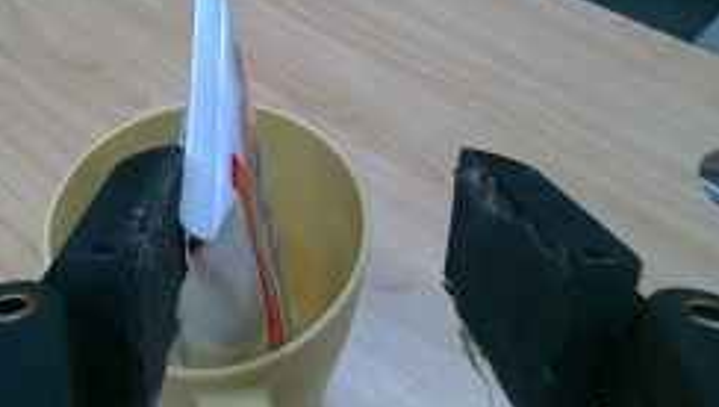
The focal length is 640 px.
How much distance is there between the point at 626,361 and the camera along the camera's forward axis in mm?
77

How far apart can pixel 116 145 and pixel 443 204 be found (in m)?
0.165

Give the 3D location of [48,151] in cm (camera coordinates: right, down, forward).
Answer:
(-15.4, -2.5, 29.9)

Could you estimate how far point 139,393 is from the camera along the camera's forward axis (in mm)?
75

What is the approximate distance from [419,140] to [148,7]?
0.616 ft

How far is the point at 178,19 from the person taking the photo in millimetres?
371

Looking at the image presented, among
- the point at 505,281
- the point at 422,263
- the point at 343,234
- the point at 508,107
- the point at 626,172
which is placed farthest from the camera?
the point at 508,107

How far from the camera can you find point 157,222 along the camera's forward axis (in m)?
0.081

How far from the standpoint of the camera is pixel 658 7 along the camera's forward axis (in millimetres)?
1493

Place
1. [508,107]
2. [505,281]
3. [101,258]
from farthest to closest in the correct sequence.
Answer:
1. [508,107]
2. [505,281]
3. [101,258]

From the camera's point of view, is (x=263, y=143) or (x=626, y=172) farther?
(x=626, y=172)

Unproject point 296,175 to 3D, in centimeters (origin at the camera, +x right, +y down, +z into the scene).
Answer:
(-2.0, -0.9, 19.9)

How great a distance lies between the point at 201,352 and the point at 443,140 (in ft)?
0.679

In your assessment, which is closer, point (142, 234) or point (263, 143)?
point (142, 234)

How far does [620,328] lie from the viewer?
79mm

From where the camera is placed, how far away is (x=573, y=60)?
0.372 m

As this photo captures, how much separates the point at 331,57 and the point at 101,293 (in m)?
0.303

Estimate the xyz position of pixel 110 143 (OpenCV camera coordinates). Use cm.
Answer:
(-7.2, -1.7, 17.7)

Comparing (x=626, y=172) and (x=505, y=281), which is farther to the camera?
(x=626, y=172)

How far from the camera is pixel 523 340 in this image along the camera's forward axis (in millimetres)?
86

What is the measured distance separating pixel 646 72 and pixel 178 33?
262 mm

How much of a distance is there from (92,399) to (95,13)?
1.147ft

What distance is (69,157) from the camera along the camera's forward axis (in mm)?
299
